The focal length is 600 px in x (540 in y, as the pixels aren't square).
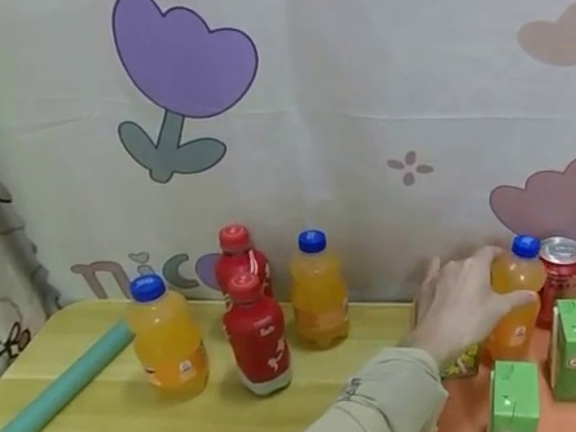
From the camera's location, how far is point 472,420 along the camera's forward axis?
1.951 feet

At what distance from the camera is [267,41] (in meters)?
0.593

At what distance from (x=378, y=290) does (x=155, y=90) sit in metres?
0.376

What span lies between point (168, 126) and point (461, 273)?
0.353m

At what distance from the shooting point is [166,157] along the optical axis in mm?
710

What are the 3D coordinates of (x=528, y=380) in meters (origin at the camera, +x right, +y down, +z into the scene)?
(0.210, 0.165, 0.506)

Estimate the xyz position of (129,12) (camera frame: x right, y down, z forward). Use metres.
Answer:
(-0.145, -0.215, 0.617)

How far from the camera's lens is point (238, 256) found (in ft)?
2.267

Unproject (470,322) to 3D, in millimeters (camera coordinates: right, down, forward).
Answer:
(158, 107, 515)

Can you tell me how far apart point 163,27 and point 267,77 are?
106 millimetres

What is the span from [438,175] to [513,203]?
0.100m

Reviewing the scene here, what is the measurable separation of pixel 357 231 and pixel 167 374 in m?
0.258

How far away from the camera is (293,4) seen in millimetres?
562

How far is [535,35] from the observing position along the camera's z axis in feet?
1.765

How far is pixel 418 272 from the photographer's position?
0.753m

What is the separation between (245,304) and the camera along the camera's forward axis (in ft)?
1.980

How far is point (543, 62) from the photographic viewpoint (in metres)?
0.552

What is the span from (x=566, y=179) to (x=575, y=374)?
23.6 centimetres
